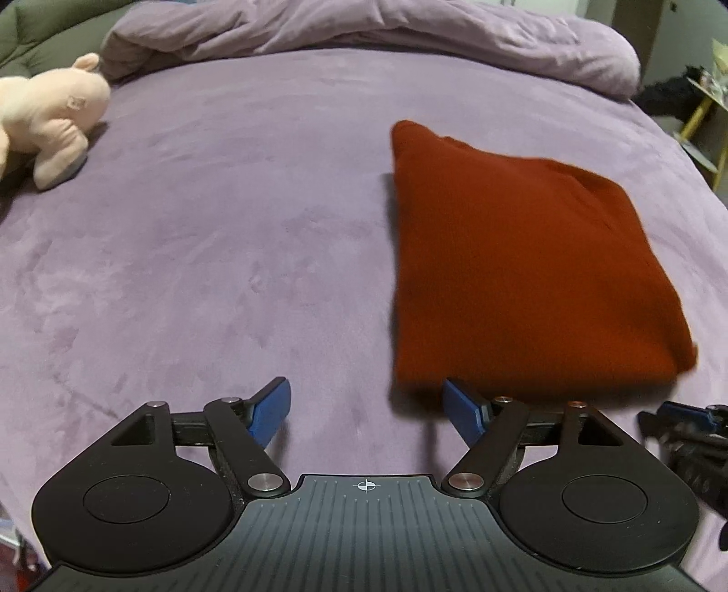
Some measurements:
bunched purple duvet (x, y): (364,32)
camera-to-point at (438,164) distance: 238 mm
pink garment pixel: not visible
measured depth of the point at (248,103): 455 mm
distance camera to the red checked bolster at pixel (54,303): red checked bolster not found
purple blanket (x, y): (204,254)
